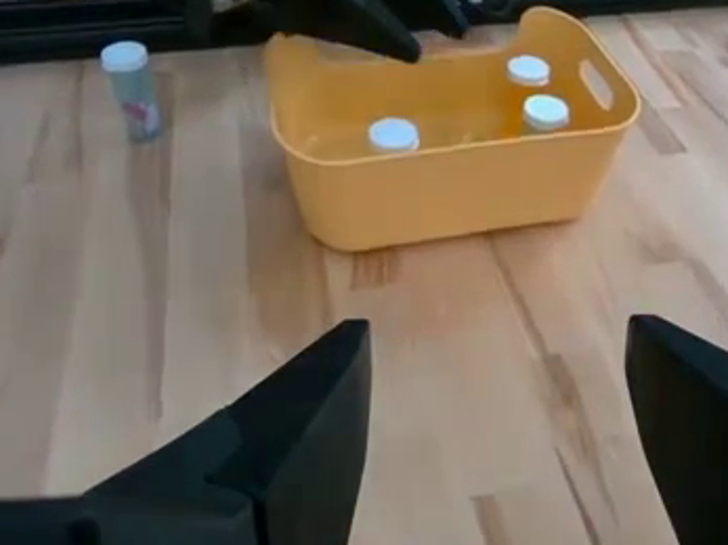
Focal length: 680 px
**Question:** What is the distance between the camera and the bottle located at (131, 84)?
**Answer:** about 45.0 centimeters

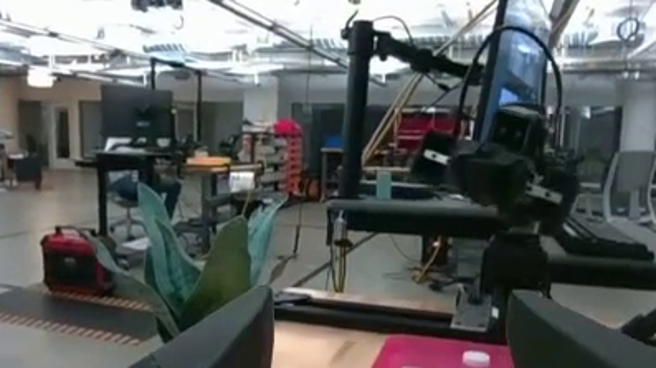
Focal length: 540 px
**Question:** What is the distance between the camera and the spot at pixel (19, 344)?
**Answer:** about 238.8 centimeters

